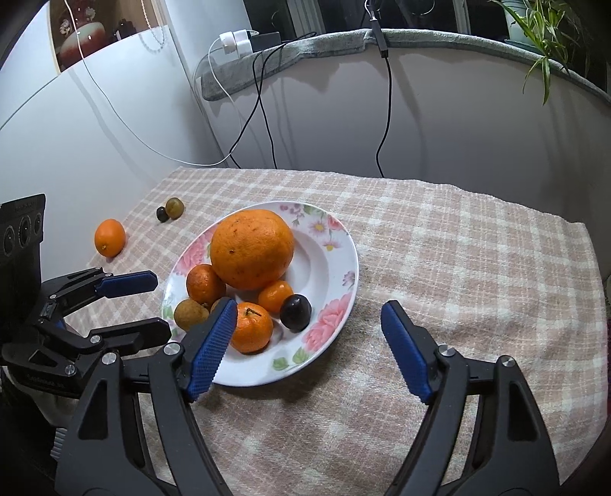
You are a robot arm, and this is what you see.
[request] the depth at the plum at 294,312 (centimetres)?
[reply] It's roughly 15.9 centimetres from the lens.
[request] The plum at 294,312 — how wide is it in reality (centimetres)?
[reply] It measures about 2.4 centimetres.
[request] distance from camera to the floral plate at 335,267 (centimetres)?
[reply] It's about 18.3 centimetres away.
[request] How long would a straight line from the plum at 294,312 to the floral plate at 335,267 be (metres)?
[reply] Straight line: 0.049 metres.
